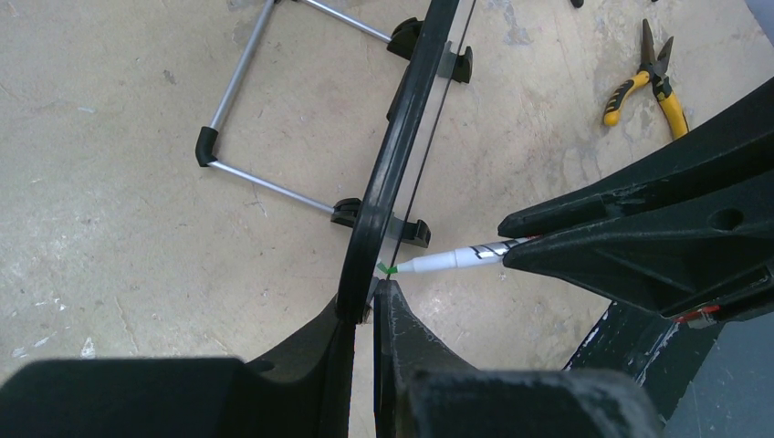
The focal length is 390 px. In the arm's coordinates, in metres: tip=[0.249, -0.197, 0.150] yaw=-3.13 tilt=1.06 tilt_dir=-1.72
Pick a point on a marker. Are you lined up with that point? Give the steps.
Marker: pixel (482, 255)
Going straight down, the gripper lands at: (323, 292)
Offset right in the picture ~ 0.057 m
Offset up in the picture ~ 0.016 m
Picture right, in the arm's axes = (cos(yaw), sin(yaw)) = (cos(-3.13), sin(-3.13)) = (-1.000, -0.012)
Picture up, in the arm's axes = (-sin(yaw), cos(yaw)) = (0.012, -1.000)
Move = offset right * picture right + offset up * picture up = 0.057 * (-1.000, -0.012) + 0.016 * (0.012, -1.000) = (-0.057, -0.017) m
Goal = tip + move = (0.249, -0.197) + (-0.057, -0.017) = (0.192, -0.214) m
Length of the move = sqrt((-0.057)**2 + (-0.017)**2) = 0.059 m
Lined up (within 0.02 m)? 0.059 >= 0.02, so no
